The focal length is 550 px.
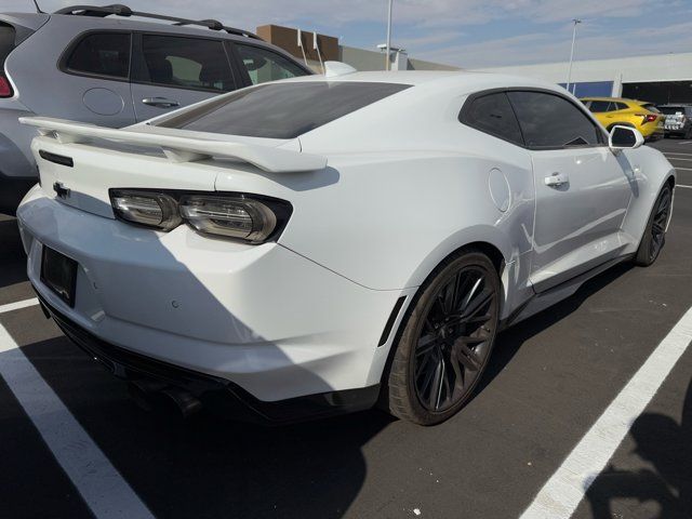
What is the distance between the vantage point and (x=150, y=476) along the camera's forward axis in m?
2.06

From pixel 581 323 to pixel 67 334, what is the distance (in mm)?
2951

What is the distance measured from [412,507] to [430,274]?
0.85m

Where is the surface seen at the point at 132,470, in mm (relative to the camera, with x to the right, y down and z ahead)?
(-814, 806, 2086)

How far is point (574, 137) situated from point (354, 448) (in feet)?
7.51

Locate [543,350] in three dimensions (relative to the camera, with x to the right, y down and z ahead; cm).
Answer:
(113, 52, 314)

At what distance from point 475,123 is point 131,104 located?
309cm

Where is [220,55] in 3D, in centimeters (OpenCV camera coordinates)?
(-117, -190, 509)

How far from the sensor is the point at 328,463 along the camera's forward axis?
2.16m

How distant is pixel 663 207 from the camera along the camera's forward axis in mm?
4629

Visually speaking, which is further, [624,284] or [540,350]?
[624,284]

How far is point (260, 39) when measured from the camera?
552cm

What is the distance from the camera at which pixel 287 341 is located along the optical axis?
5.76ft

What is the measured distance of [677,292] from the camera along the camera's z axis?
417 cm

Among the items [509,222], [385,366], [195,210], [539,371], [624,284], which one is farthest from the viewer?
[624,284]

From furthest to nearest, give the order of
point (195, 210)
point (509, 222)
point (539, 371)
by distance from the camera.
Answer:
point (539, 371) > point (509, 222) > point (195, 210)

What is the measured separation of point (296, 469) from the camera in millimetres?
2121

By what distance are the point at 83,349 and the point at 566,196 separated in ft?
8.01

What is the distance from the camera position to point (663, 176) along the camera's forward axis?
4.32m

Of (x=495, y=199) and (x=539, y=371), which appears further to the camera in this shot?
(x=539, y=371)

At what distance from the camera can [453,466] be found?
84.9 inches

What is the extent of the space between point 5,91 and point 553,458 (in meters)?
4.12

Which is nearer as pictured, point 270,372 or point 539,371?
point 270,372
